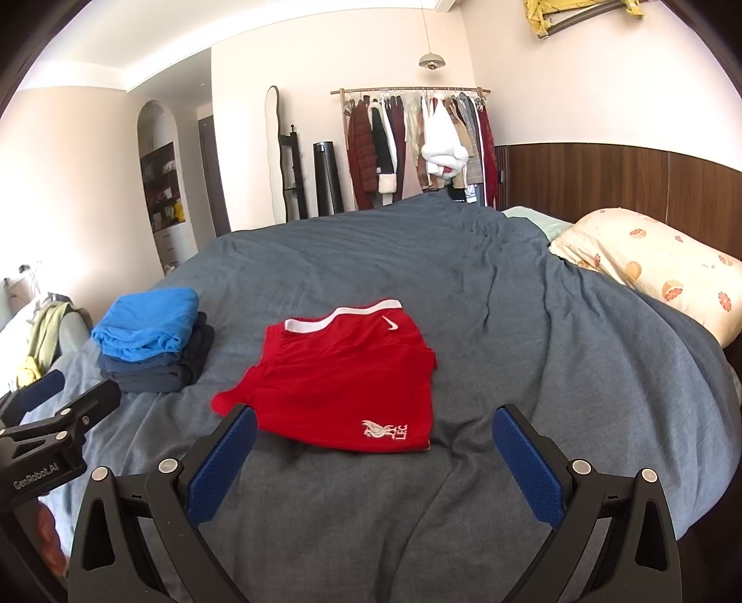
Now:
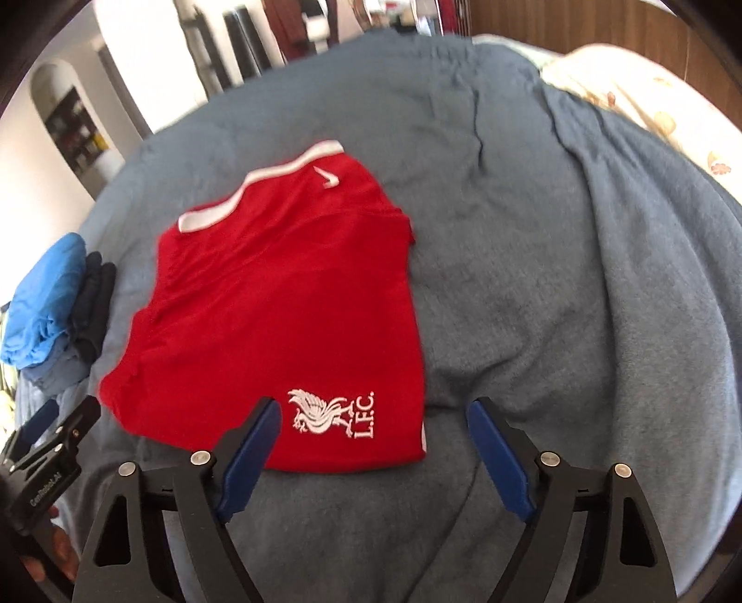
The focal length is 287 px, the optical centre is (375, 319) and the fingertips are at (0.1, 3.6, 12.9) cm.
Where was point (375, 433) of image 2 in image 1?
[406, 438]
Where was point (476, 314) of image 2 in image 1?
[462, 401]
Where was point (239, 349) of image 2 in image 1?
[334, 399]
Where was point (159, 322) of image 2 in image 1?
[271, 376]
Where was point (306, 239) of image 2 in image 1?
[378, 355]
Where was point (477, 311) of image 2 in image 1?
[463, 399]
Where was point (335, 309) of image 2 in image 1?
[392, 389]
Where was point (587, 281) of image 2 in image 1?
[531, 388]
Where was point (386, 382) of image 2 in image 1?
[414, 422]
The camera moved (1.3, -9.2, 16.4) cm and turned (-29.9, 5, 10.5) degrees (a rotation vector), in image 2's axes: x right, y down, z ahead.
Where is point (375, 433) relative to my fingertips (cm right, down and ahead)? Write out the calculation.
In image 1: (406, 438)
Lens distortion: small
Without the rotation = (406, 438) rotated by (29.9, -5, -10.5) degrees = (386, 278)
Shift in y = 278 − 433 = -155 px
Pixels from centre = 278 − 319 = -41 px
Depth = (focal length × move down − pixels from centre × move ahead) ÷ shift = (287 × (-9.2) − (-41) × 16.4) ÷ (-155) = (-2640.4 − (-672.4)) ÷ (-155) = -1968 ÷ (-155) = 12.7 cm
Right of the camera ≈ 0.0 cm
Down from the camera ≈ 5.3 cm
Offset = (right, down, depth) − fingertips = (0.0, 5.3, 12.7) − (0.1, 3.6, 12.9) = (-0.1, 1.7, -0.2) cm
Between the fingers? maybe
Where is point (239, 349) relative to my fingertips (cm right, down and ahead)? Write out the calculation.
In image 1: (334, 399)
Lens distortion: small
Without the rotation = (334, 399) rotated by (29.9, -5, -10.5) degrees = (310, 255)
Shift in y = 255 − 349 = -94 px
Pixels from centre = 255 − 319 = -64 px
Depth = (focal length × move down − pixels from centre × move ahead) ÷ shift = (287 × (-9.2) − (-64) × 16.4) ÷ (-94) = (-2640.4 − (-1049.6)) ÷ (-94) = -1590.8 ÷ (-94) = 16.9 cm
Right of the camera ≈ -8.7 cm
Down from the camera ≈ 1.9 cm
Offset = (right, down, depth) − fingertips = (-8.7, 1.9, 16.9) − (0.1, 3.6, 12.9) = (-8.8, -1.7, 4.0) cm
Between the fingers? no
